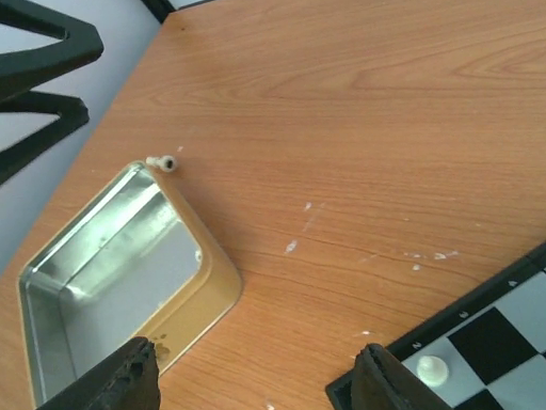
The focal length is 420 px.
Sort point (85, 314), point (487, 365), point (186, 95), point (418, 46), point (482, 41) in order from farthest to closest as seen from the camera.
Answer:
point (186, 95)
point (85, 314)
point (418, 46)
point (482, 41)
point (487, 365)

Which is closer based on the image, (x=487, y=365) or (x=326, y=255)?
(x=487, y=365)

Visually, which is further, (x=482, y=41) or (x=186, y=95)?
(x=186, y=95)

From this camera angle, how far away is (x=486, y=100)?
0.327m

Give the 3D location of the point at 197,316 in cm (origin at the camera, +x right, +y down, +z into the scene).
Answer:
(-5.9, 8.7, 32.0)

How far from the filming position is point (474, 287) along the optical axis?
26.1cm

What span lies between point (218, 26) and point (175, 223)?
33.8cm

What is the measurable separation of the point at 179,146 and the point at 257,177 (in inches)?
5.51

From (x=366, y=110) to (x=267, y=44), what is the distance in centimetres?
20.1

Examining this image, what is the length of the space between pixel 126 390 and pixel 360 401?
0.161 feet

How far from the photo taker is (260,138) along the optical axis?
43.2cm

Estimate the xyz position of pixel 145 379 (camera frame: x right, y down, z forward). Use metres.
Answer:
(-0.026, 0.036, 0.083)

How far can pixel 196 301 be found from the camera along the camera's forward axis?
0.310m

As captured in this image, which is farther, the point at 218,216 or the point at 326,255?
the point at 218,216

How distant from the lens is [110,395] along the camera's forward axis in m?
0.065

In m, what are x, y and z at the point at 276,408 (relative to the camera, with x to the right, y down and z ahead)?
(0.002, 0.137, 0.277)

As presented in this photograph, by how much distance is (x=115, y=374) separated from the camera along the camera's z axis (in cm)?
6.8

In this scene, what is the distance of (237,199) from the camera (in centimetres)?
40.2

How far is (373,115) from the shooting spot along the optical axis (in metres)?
0.375

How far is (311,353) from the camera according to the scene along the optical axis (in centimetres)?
28.7

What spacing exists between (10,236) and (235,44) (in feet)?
1.418

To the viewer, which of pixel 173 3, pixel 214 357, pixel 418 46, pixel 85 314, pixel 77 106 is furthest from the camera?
pixel 173 3

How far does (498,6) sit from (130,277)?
422 millimetres
